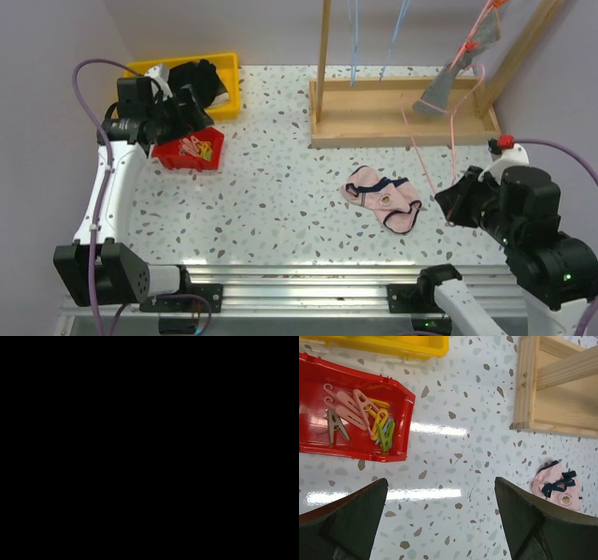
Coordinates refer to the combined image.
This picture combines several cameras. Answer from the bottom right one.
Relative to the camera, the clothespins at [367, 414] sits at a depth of 299 millimetres.
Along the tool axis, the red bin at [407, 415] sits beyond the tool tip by 173 millimetres.
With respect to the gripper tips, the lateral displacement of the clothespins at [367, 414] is 129 millimetres to the left.
